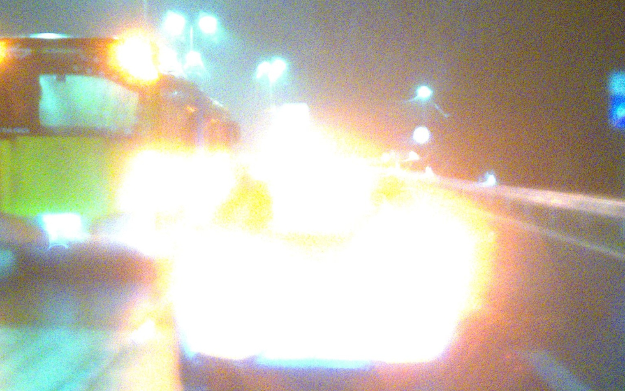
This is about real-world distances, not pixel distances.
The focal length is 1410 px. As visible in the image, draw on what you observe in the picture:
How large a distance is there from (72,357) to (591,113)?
13414 mm

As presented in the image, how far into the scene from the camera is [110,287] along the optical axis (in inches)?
699

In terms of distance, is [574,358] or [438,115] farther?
[438,115]

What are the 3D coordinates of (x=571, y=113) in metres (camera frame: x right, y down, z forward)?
(5.14, -1.61, 27.87)

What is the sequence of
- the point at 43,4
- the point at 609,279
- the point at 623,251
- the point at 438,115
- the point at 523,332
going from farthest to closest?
1. the point at 438,115
2. the point at 43,4
3. the point at 609,279
4. the point at 623,251
5. the point at 523,332

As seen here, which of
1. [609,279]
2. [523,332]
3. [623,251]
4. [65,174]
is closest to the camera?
[523,332]

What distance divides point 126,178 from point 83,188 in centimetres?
55

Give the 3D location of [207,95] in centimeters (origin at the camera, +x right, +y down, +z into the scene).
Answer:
(-188, -179, 2540)

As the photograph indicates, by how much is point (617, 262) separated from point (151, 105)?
42.7 feet

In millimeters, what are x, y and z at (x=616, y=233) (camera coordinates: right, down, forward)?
(6073, 760, 28028)

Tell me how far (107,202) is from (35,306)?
160 cm

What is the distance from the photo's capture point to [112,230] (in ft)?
59.1

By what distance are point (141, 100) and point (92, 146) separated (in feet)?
2.78

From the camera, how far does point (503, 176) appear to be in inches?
1791

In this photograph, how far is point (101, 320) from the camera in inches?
708

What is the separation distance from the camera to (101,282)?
1792 centimetres

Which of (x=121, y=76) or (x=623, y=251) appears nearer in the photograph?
(x=121, y=76)

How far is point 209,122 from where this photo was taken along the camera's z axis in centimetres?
2530

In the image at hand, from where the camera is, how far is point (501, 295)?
16.9 metres

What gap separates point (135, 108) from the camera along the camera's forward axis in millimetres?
17988

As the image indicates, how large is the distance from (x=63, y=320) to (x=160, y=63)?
3474 mm

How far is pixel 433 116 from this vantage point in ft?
247

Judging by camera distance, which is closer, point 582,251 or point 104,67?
point 104,67
